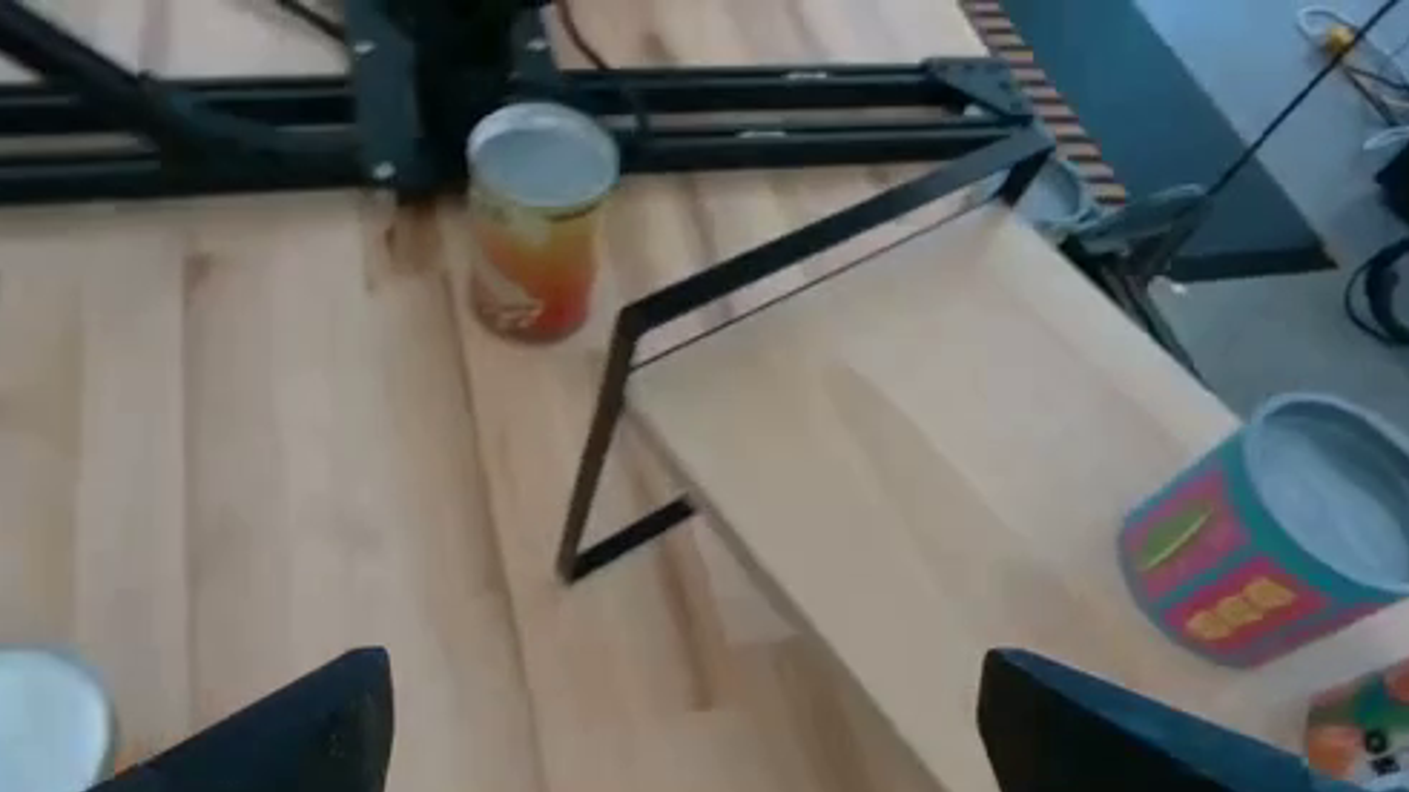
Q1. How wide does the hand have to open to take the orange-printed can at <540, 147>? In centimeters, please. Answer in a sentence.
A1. The real width of the orange-printed can at <540, 147> is roughly 5.9 centimeters.

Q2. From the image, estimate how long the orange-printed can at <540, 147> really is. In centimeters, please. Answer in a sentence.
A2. Based on the photo, the length of the orange-printed can at <540, 147> is estimated at 11.2 centimeters.

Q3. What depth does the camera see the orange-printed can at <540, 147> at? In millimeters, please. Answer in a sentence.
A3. The camera sees the orange-printed can at <540, 147> at a depth of 430 millimeters.

